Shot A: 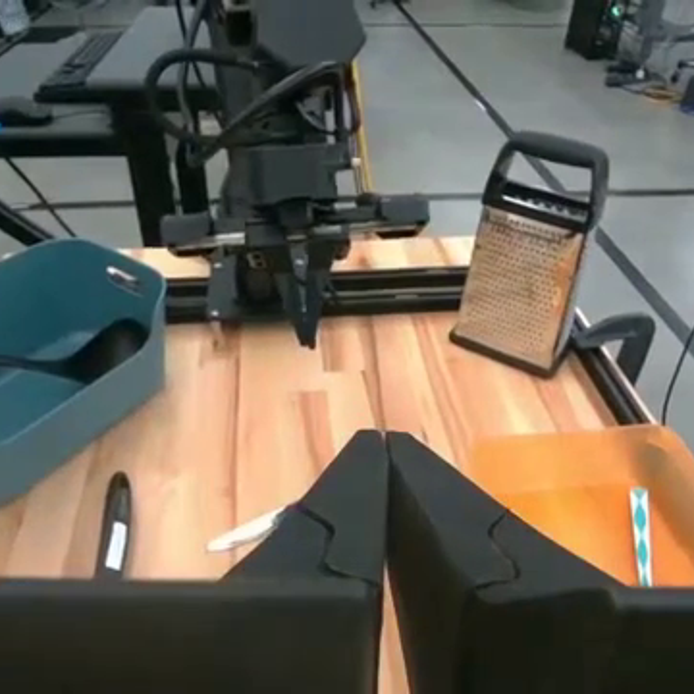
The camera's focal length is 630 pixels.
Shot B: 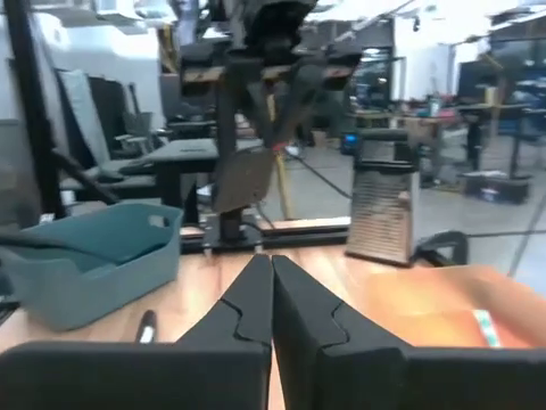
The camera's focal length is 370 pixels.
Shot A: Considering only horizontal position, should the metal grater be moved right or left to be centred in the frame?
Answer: Left.
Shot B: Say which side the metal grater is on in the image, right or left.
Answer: Right.
